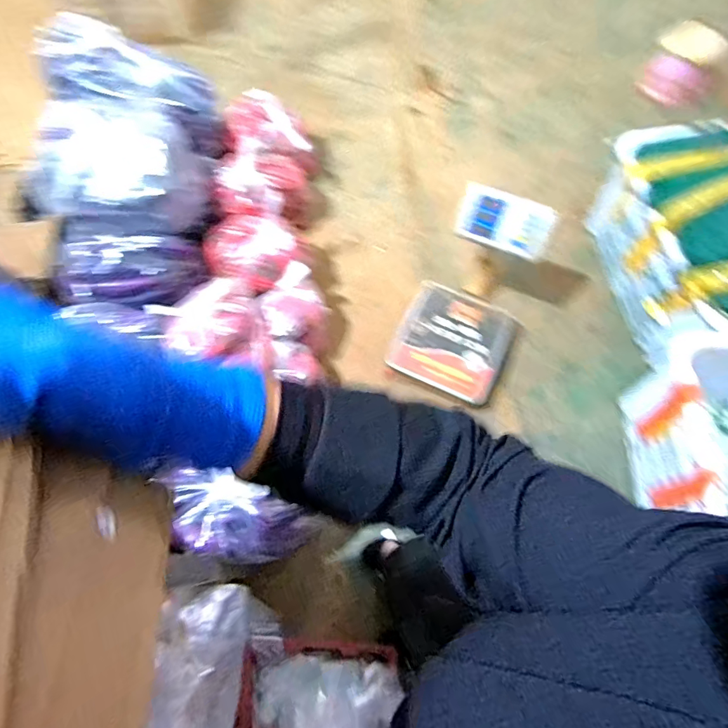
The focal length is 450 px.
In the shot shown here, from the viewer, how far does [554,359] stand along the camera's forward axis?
1395mm

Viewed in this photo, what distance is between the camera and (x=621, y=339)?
1.430 m

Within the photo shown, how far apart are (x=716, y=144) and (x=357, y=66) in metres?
1.457

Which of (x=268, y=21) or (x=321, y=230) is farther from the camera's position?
(x=268, y=21)

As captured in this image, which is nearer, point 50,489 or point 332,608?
point 50,489

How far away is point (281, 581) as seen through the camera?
107.7 cm

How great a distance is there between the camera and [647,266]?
49.43 inches

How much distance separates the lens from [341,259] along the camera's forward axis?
59.43 inches

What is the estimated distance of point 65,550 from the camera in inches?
6.93

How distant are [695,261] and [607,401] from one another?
43.9cm

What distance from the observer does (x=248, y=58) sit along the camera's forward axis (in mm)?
1985

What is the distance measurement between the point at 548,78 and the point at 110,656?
244.1 centimetres

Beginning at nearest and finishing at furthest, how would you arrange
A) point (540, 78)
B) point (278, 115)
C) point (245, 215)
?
point (245, 215) → point (278, 115) → point (540, 78)

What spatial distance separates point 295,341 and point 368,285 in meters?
0.379

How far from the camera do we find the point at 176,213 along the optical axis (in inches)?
49.50

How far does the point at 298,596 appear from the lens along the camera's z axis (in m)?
1.078

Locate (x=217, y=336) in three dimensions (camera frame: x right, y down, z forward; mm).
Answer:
(-356, -70, 1067)

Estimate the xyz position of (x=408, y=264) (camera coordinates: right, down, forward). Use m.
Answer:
(0.145, -0.336, 1.489)

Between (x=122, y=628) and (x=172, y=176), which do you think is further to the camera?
(x=172, y=176)

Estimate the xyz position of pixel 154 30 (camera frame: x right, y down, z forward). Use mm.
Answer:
(-898, -1427, 1823)

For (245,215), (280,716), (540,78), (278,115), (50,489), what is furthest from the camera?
(540,78)

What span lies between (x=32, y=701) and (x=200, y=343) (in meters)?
0.981

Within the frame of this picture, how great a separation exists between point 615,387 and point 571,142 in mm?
979
